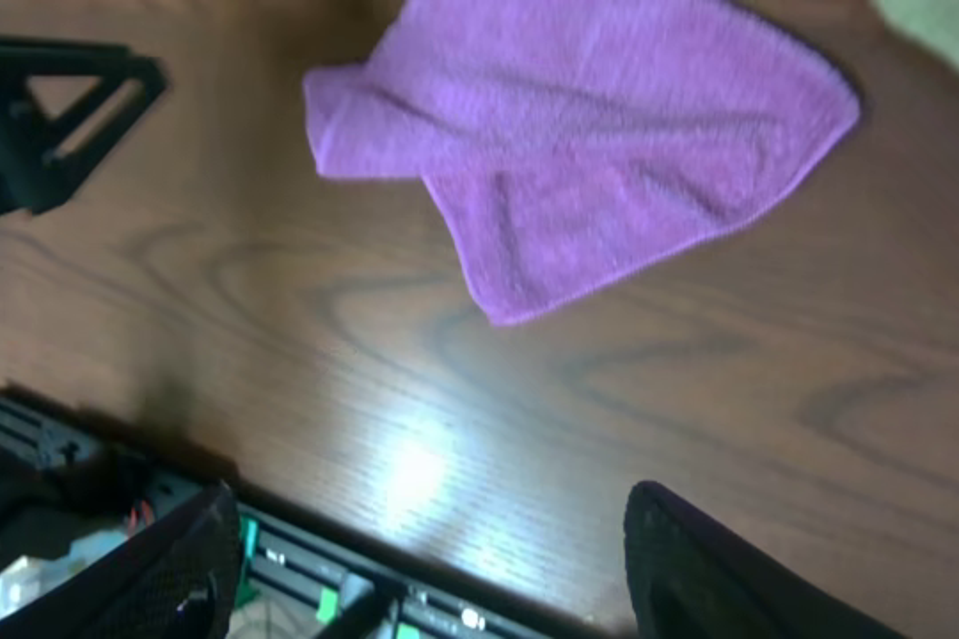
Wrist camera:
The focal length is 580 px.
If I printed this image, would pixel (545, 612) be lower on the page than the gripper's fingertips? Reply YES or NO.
YES.
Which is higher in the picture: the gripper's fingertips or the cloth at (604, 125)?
The cloth at (604, 125).
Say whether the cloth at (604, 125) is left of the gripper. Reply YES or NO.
NO.
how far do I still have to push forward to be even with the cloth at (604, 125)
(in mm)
305
